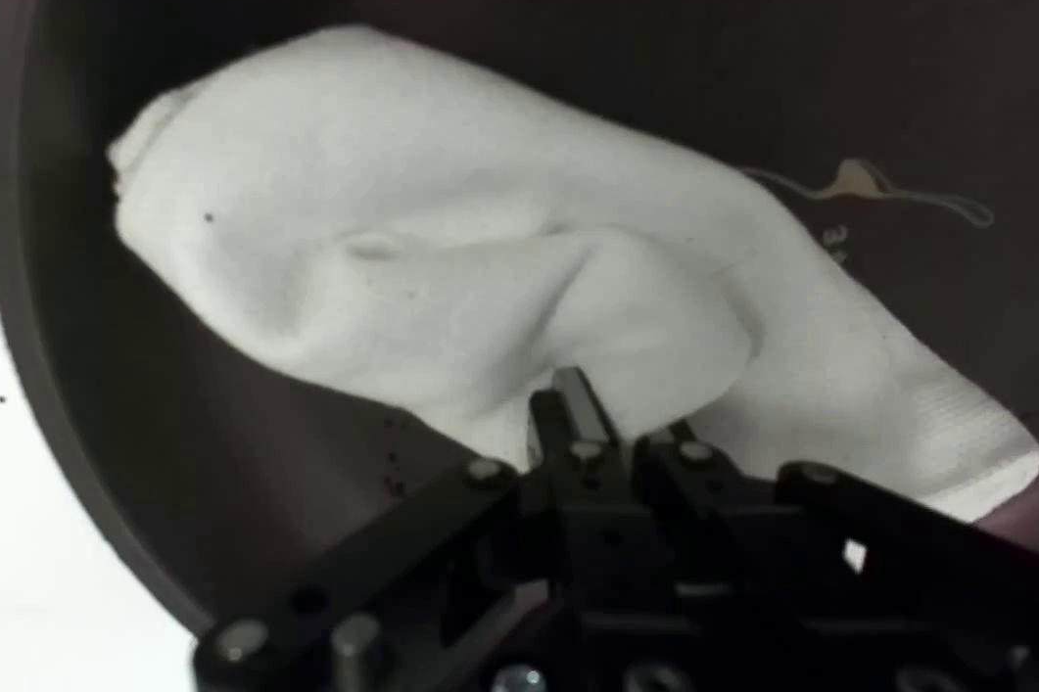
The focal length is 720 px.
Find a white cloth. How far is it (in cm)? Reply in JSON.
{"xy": [420, 233], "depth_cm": 14.9}
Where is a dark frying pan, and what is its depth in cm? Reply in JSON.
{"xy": [229, 465], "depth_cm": 19.2}
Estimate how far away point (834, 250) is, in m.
0.183
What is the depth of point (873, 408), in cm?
15.8
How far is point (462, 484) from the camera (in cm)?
11.9
